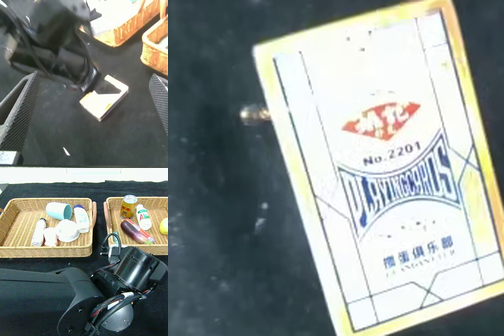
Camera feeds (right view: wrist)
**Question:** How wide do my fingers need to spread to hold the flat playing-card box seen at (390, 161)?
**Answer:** Around 6.1 cm.

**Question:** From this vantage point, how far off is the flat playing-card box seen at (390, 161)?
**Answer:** Around 14.1 cm.

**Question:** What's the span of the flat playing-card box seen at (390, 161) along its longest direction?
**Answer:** Around 9.6 cm.

